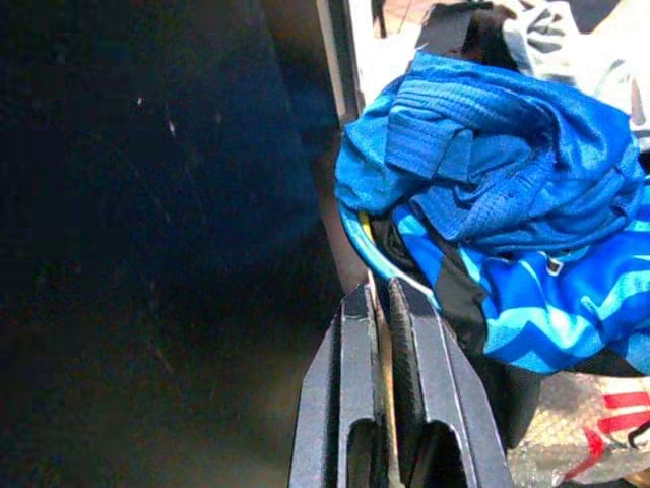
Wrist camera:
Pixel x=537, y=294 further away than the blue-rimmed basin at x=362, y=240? No.
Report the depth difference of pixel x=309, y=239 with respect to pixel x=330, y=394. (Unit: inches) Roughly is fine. 11
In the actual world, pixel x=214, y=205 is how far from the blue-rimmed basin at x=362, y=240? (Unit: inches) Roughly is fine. 7
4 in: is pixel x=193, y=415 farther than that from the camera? Yes.
